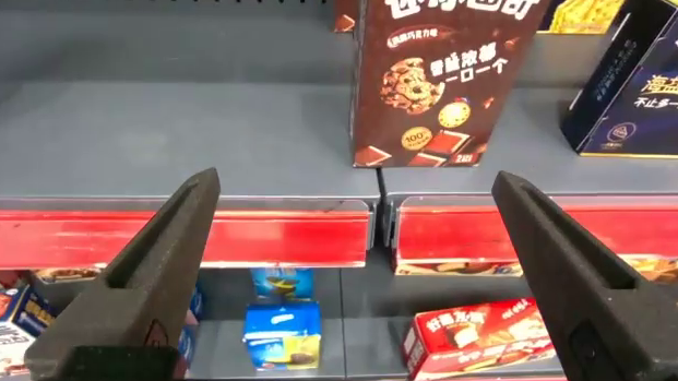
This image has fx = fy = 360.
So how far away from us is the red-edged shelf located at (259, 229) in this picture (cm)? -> 22.7
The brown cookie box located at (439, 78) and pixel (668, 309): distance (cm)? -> 15.5
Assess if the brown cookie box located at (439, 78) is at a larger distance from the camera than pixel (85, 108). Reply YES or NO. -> NO
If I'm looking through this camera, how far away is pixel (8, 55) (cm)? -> 33.4
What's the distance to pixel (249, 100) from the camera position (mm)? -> 299
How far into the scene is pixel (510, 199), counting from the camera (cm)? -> 11.5
